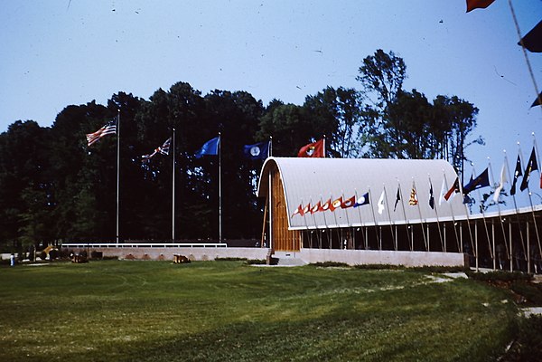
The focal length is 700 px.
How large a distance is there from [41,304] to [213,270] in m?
20.4

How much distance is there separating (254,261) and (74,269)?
40.8 feet

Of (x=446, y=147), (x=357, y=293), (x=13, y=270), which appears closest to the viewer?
(x=357, y=293)

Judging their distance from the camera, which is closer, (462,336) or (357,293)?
(462,336)

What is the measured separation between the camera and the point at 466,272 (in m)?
27.1

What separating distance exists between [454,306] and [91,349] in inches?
357

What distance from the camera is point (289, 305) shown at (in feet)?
67.9

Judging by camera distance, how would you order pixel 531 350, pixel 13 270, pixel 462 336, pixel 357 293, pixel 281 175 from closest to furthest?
pixel 531 350 → pixel 462 336 → pixel 357 293 → pixel 13 270 → pixel 281 175

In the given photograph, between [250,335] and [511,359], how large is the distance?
6.28 meters

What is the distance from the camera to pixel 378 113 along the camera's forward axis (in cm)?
7962

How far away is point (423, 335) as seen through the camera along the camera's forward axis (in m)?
12.8

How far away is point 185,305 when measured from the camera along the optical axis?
21.9m

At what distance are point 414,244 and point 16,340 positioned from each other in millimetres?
39699

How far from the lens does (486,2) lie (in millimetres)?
10250

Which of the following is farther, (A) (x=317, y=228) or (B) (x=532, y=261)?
(A) (x=317, y=228)

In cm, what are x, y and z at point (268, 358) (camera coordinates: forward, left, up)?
(1175, 4, -299)

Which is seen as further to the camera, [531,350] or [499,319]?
[499,319]

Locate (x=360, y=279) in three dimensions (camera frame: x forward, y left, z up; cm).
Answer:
(2939, -379, -413)

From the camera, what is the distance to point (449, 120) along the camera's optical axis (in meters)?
74.2

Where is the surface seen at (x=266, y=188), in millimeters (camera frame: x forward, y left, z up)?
(69250, 494, -763)

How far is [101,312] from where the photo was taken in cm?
1992

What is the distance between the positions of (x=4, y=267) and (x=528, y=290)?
146 ft

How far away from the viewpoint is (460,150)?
75.0 metres
